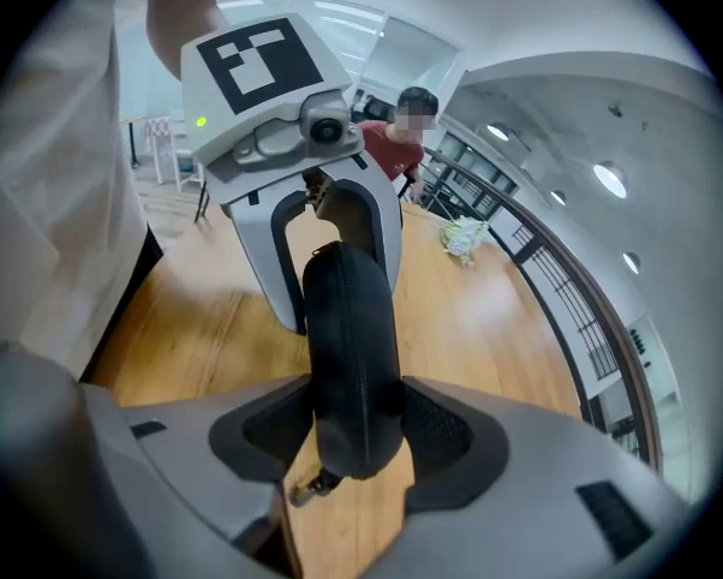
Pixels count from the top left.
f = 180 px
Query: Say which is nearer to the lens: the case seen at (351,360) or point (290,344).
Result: The case seen at (351,360)
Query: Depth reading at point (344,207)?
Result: 13.8 cm
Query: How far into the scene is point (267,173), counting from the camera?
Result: 8.9 cm
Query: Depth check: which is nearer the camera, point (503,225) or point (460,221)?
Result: Point (460,221)
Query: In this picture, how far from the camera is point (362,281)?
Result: 9.3 cm
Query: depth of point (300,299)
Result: 11.3 cm
